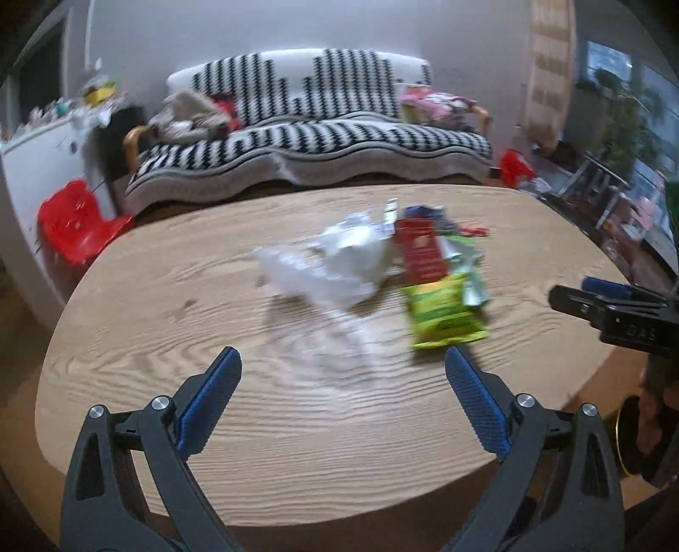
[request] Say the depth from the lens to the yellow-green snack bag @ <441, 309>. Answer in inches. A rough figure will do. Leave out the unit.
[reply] 10
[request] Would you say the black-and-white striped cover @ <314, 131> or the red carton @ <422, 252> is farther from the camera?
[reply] black-and-white striped cover
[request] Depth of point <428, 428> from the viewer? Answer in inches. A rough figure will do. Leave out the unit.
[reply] 7
